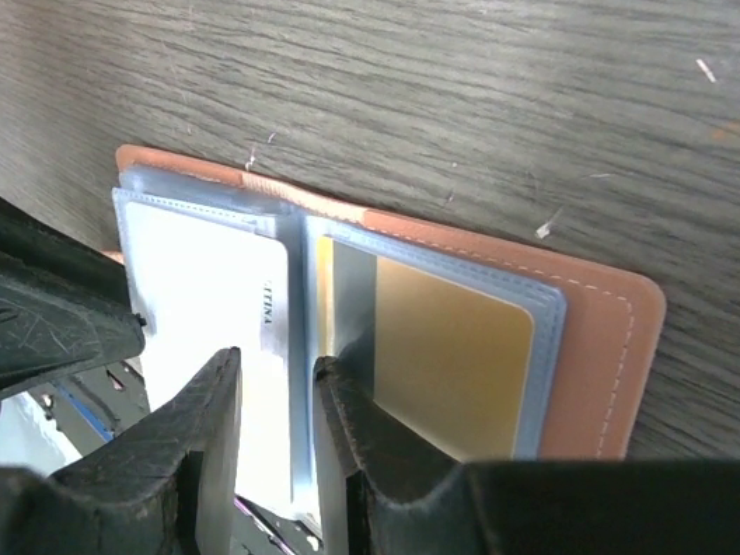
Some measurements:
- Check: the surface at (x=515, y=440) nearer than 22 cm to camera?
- Yes
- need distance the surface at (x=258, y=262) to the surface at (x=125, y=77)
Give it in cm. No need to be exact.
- Just about 8 cm.
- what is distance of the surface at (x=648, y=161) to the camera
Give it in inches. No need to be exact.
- I'd estimate 4 in.
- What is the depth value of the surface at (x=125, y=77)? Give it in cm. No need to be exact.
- 18 cm or so.
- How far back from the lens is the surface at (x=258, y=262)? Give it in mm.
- The depth is 145 mm.
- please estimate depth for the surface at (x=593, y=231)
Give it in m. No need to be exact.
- It's roughly 0.10 m from the lens.
